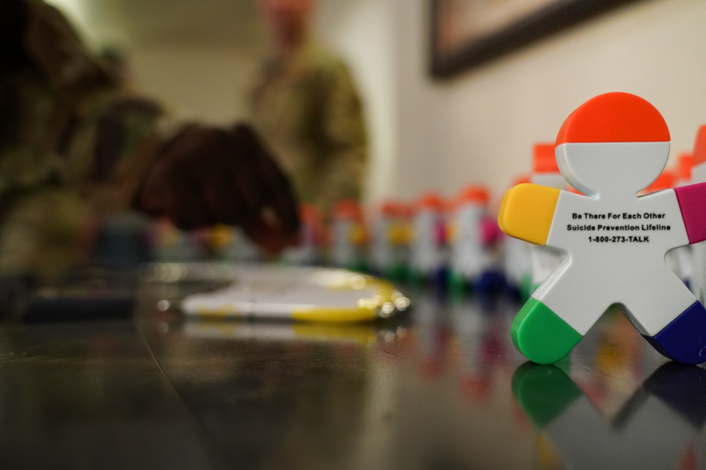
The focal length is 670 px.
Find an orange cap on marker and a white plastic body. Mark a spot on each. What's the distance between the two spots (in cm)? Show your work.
Orange cap on marker: pixel (613, 121), depth ≈ 23.4 cm
White plastic body: pixel (620, 254), depth ≈ 23.9 cm
Gap in the image plane ≈ 4.7 cm
Depth gap = 23.9 - 23.4 = 0.5 cm
Total distance = √(gap in the image plane² + depth gap²) = √(4.7² + 0.5²) = 4.7 cm
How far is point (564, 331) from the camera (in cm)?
23.8
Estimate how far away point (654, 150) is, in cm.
23.3
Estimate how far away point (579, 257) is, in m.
0.238
